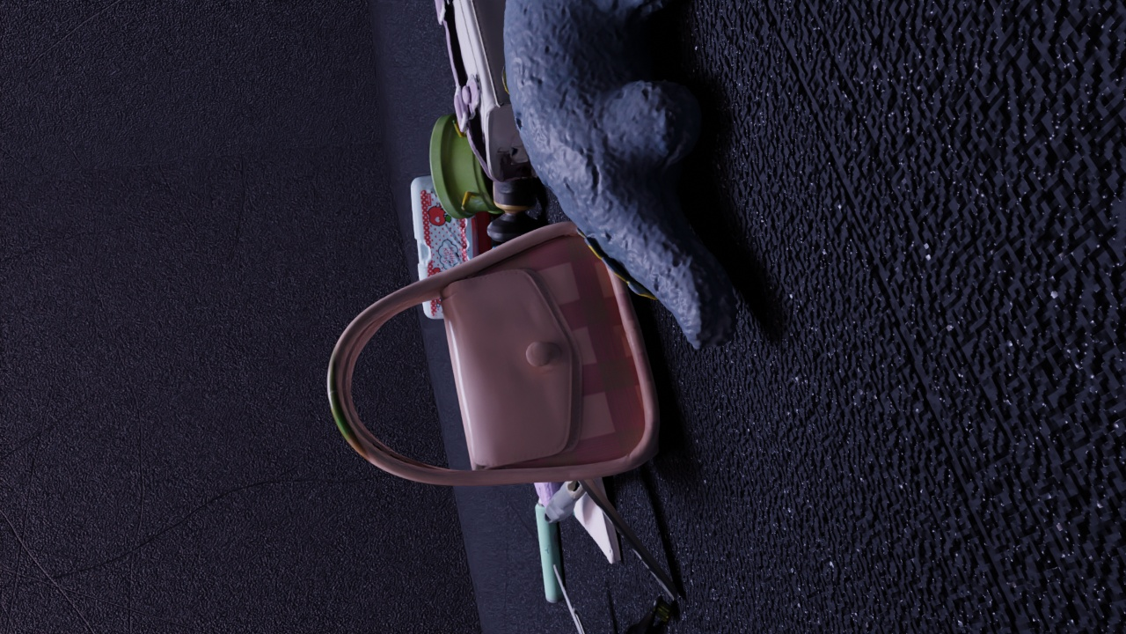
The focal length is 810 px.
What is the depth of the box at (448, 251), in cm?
109.6
